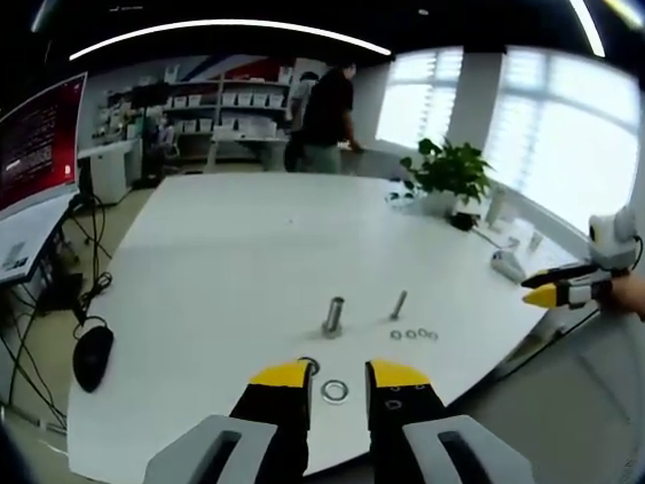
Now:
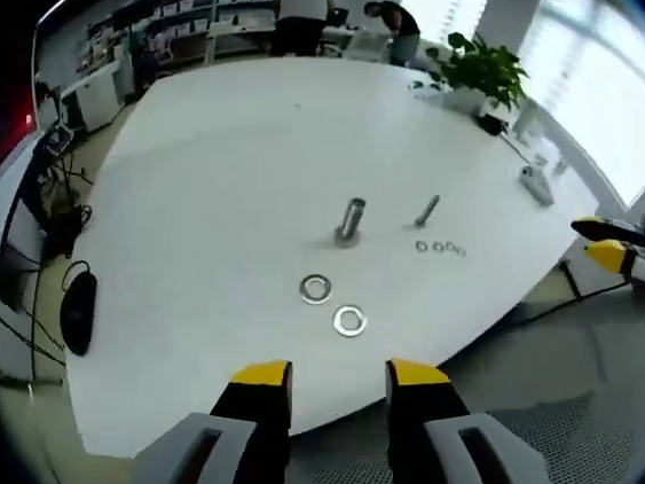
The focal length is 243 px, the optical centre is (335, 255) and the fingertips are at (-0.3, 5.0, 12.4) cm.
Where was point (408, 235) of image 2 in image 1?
[384, 326]
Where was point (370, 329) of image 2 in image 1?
[353, 399]
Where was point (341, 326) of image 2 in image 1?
[328, 396]
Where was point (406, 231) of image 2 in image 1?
[382, 323]
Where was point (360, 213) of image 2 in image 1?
[340, 309]
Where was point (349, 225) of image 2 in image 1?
[333, 319]
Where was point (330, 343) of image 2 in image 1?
[319, 409]
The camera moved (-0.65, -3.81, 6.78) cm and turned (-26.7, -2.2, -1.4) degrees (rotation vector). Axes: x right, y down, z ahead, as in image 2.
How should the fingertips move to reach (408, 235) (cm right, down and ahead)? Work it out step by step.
Same point in image 1: (384, 326)
Lens distortion: too large to triangulate
Depth by eye ≈ 33.4 cm
Right of the camera ≈ 10.4 cm
Down from the camera ≈ -2.8 cm
From the fingertips = (right, down, depth) − fingertips = (10.4, -2.8, 33.4) − (-0.3, 5.0, 12.4) = (10.7, -7.8, 21.0) cm
Between the fingers? no
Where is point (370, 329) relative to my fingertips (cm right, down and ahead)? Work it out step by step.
Same point in image 1: (353, 399)
Lens distortion: too large to triangulate
Depth by eye ≈ 25.4 cm
Right of the camera ≈ 3.8 cm
Down from the camera ≈ 8.1 cm
From the fingertips = (right, down, depth) − fingertips = (3.8, 8.1, 25.4) − (-0.3, 5.0, 12.4) = (4.1, 3.1, 13.0) cm
Between the fingers? no
